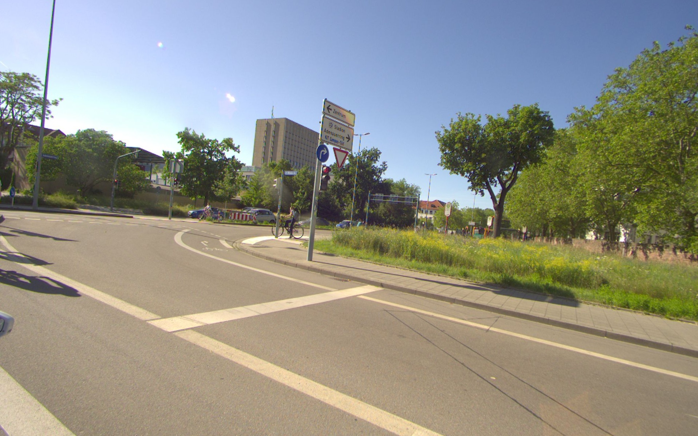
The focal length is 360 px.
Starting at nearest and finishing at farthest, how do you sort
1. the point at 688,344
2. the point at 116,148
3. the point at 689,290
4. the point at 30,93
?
the point at 688,344, the point at 689,290, the point at 116,148, the point at 30,93

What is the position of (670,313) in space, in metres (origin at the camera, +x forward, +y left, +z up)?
(8.95, -7.99, -2.05)

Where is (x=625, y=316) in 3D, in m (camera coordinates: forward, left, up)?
(8.62, -6.62, -2.06)

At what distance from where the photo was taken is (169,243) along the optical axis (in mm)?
13163

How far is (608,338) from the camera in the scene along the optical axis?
706 cm

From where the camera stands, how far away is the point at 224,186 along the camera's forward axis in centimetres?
4540

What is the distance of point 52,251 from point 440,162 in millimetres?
23442

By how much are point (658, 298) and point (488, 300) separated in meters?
5.68

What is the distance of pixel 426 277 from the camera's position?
37.2ft

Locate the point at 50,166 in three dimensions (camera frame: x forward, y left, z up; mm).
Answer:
(36537, 30592, 5991)

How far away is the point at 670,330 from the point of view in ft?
25.5

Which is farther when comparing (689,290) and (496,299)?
(689,290)

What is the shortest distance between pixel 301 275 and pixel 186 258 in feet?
11.5

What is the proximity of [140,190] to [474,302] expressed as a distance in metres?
49.2

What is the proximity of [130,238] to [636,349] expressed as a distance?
49.1ft

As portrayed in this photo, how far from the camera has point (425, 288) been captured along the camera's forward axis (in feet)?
31.5

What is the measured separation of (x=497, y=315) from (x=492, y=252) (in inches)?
290

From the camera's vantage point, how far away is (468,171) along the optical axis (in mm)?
25834

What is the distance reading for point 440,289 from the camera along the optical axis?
9598 millimetres

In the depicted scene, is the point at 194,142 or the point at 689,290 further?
the point at 194,142

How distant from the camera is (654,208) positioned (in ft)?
93.7

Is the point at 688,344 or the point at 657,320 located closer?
the point at 688,344

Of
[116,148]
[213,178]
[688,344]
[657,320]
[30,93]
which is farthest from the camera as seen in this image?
[30,93]
